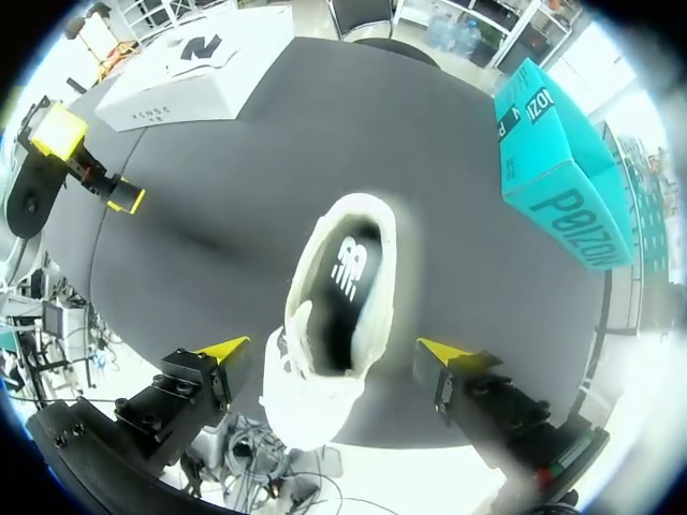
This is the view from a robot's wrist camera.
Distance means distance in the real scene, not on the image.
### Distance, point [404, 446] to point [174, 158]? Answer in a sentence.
Measured in 3D, the distance from point [404, 446] to point [174, 158] is 57.8 cm.

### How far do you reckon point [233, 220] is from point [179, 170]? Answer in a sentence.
Taking depth into account, point [233, 220] and point [179, 170] are 14.3 cm apart.

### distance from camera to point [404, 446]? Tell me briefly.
Point [404, 446] is at a depth of 24.3 cm.

